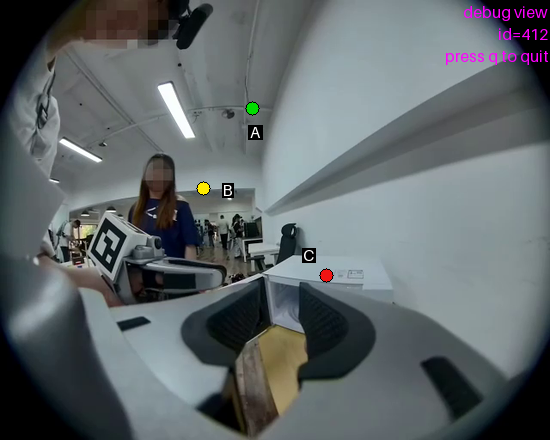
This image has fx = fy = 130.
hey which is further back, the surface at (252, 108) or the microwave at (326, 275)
the surface at (252, 108)
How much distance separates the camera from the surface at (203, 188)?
3.06 m
